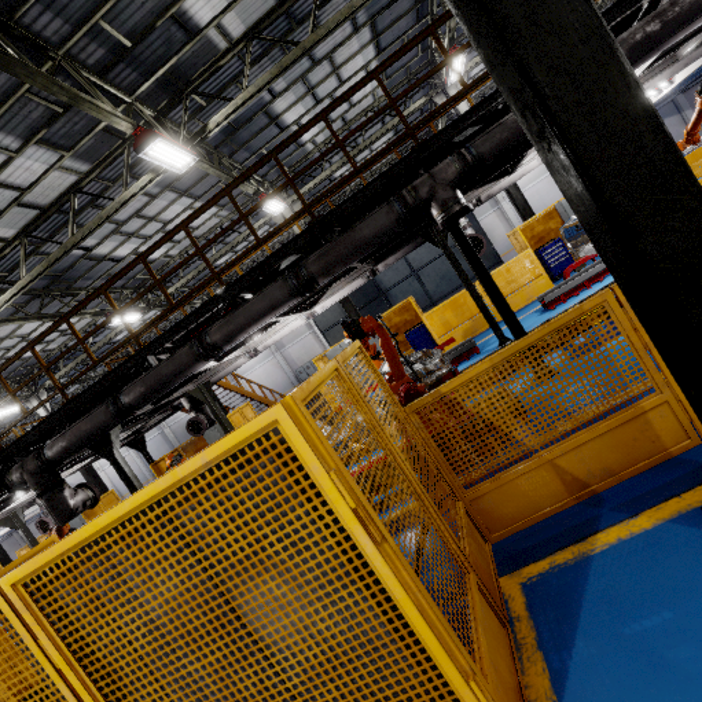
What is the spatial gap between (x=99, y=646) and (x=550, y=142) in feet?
12.4

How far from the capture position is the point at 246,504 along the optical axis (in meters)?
2.13

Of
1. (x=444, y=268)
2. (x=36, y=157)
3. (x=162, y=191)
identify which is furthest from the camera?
(x=444, y=268)

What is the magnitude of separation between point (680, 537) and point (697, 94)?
20.2 ft

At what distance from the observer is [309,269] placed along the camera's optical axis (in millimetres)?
6877

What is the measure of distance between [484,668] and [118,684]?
6.52 ft

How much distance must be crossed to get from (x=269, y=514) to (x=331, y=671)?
0.87 meters

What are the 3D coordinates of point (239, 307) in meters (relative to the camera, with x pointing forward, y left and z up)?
(7.28, 1.82, 0.72)

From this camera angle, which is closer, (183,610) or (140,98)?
(183,610)

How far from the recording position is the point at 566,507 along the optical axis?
3.83m

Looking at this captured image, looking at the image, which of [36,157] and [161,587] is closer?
[161,587]

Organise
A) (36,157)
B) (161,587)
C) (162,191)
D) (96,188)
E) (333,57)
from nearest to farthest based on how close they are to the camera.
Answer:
(161,587) → (36,157) → (96,188) → (333,57) → (162,191)

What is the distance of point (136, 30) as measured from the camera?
830 centimetres

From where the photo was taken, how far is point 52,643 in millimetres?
2441

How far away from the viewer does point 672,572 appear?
2682mm

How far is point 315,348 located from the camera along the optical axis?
34.4 m

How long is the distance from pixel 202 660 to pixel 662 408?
378cm

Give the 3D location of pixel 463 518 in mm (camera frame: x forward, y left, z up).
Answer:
(3645, -947, -1402)

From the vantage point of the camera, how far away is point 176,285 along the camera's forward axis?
757 inches

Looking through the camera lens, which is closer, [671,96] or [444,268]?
[444,268]

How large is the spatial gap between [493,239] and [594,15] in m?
30.8

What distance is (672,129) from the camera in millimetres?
28048

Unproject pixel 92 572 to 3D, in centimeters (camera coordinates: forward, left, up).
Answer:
(235, 137, -117)
